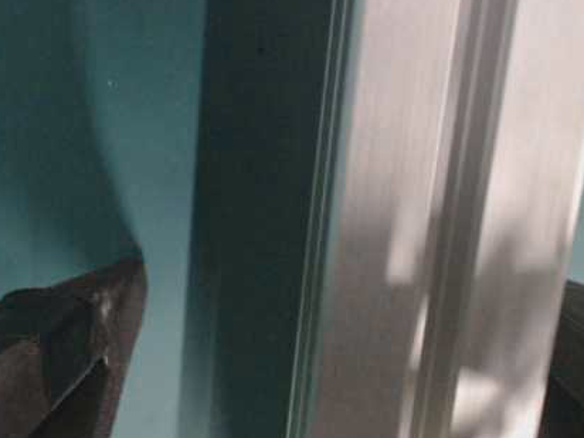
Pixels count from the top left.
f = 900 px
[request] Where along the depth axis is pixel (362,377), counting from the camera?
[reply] about 10.1 cm
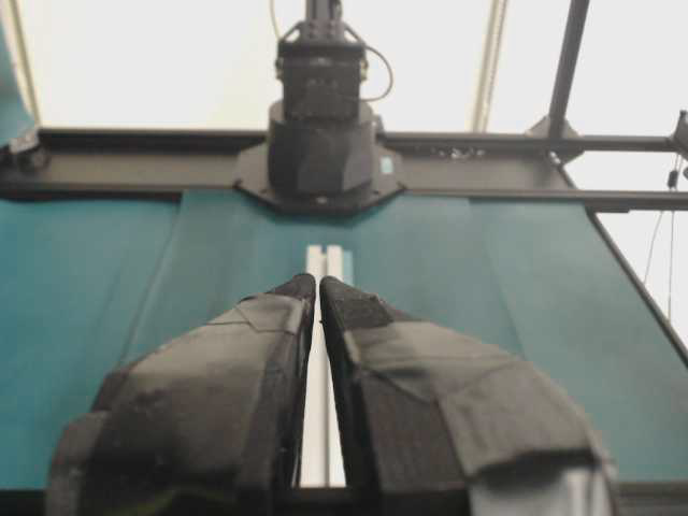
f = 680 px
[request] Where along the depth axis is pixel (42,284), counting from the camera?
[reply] about 65.5 cm
